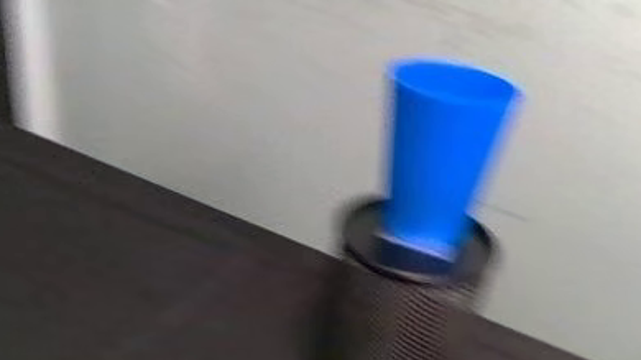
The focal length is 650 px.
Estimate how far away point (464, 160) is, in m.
0.301
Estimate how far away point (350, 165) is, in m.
0.769
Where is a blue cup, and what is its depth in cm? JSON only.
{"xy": [452, 109], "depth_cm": 28.7}
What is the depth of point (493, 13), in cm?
62.6
